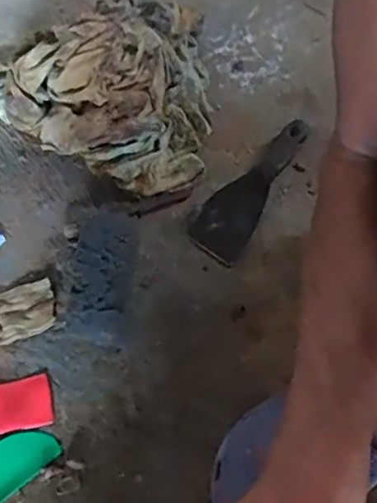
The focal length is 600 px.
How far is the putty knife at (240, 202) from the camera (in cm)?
66.5
